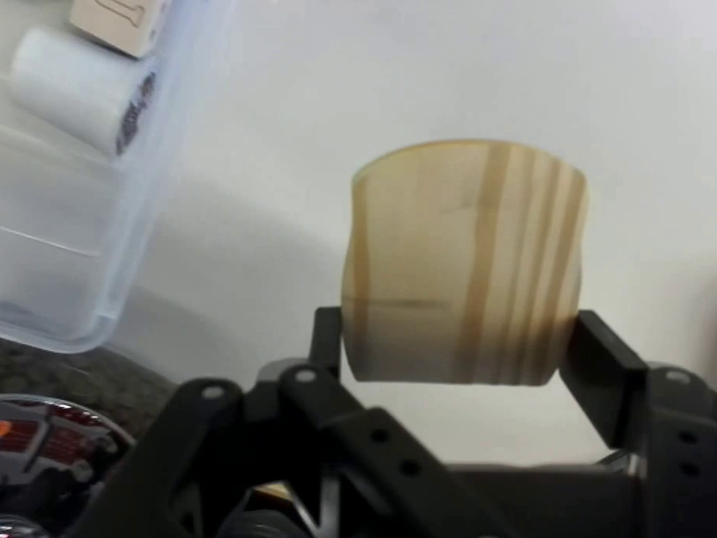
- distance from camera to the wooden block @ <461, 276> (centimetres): 14.4
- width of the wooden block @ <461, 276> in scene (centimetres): 6.0
